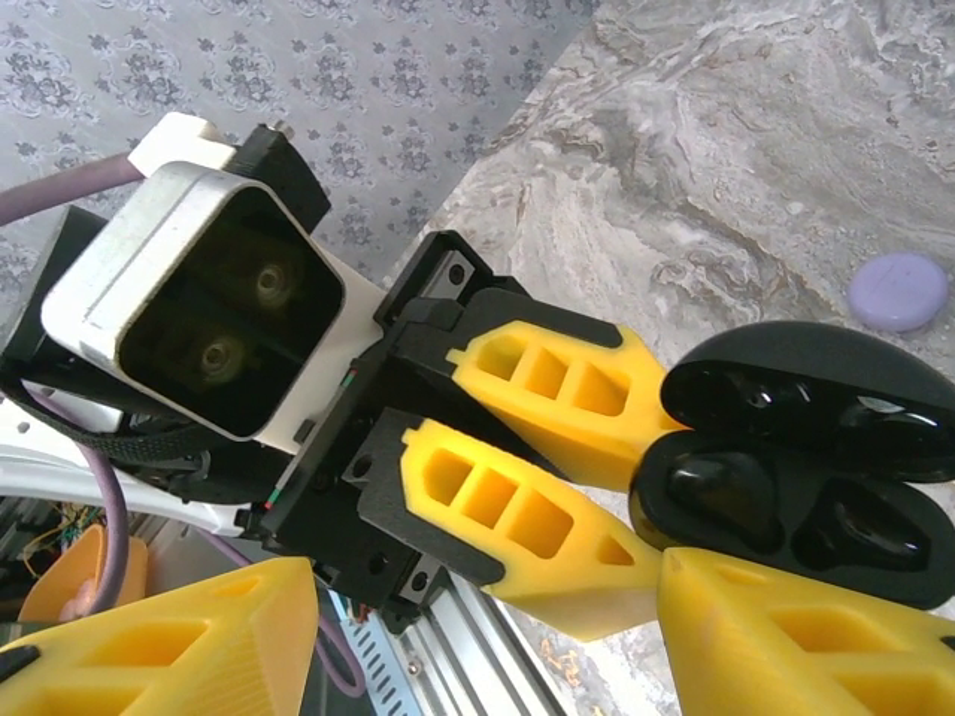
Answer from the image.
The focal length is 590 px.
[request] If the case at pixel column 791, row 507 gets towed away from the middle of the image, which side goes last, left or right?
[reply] left
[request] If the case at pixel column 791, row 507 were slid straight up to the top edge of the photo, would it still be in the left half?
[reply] no
